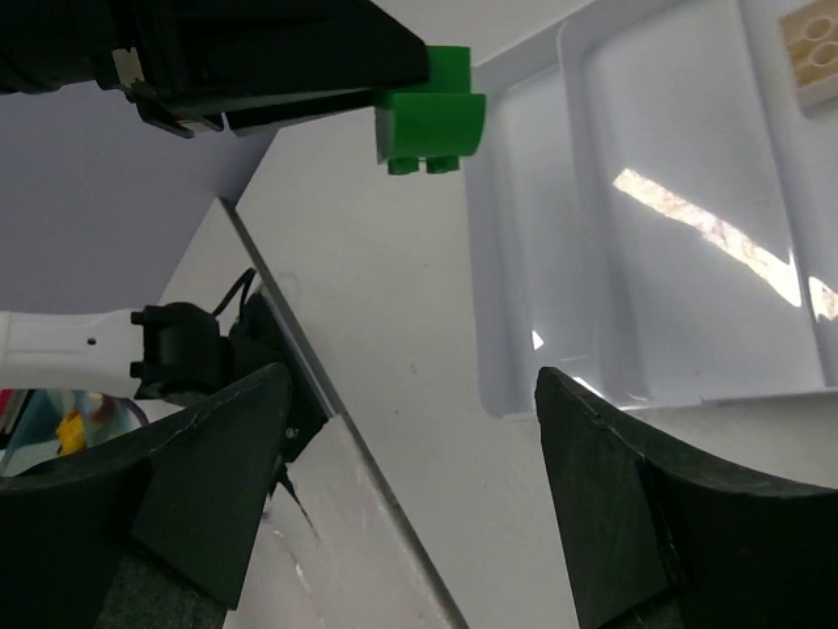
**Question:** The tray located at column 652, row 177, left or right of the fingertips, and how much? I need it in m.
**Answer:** right by 0.147 meters

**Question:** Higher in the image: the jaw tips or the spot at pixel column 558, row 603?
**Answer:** the jaw tips

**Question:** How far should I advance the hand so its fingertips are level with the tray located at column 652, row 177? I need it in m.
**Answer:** about 0.197 meters

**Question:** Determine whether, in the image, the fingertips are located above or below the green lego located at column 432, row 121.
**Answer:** below

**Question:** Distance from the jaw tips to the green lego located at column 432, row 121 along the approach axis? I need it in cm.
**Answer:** about 8.1 centimeters

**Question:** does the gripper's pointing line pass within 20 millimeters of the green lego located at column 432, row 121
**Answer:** nope

